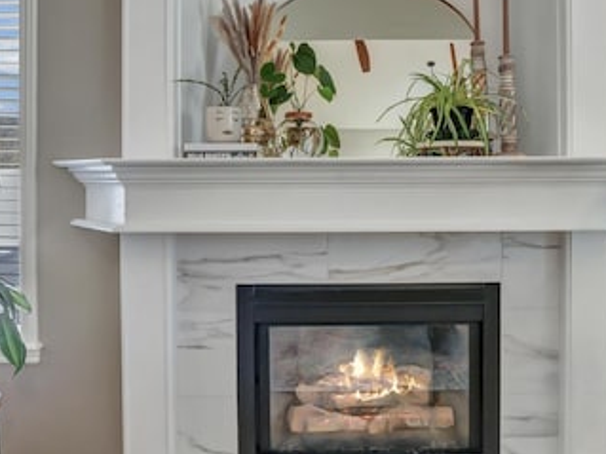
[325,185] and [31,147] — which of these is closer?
[325,185]

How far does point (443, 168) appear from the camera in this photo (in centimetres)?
193

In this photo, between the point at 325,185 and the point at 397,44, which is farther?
the point at 397,44

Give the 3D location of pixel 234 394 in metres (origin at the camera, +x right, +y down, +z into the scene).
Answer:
(-0.21, 0.54, 2.20)

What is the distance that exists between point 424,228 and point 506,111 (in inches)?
20.0

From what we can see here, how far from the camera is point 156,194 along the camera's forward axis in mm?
2014

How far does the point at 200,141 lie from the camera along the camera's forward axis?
229 cm

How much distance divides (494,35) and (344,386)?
1.37 m

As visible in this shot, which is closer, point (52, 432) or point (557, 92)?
point (557, 92)

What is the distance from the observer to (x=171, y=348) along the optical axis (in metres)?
2.17

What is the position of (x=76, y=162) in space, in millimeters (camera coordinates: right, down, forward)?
(-691, -202, 2106)

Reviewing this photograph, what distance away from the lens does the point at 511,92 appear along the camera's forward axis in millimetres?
2108

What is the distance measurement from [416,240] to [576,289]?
52 cm

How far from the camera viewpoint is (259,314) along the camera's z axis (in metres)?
2.20

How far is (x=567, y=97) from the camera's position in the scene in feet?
6.44

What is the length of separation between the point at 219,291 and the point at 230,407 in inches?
14.7

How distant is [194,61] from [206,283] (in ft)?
2.41

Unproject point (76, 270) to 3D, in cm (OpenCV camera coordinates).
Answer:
(-76, 14, 235)

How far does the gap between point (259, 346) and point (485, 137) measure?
3.26ft

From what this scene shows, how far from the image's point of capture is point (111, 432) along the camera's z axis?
2374 mm

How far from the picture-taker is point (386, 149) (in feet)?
7.75
